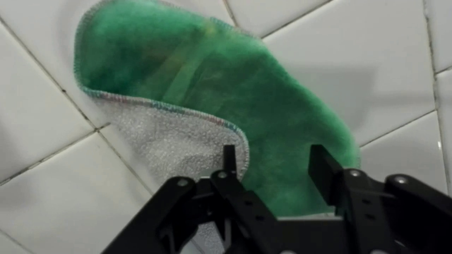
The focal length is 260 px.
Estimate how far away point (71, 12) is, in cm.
14.5
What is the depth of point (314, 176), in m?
0.158
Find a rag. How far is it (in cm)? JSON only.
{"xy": [211, 74], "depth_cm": 15.9}
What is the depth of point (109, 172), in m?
0.188
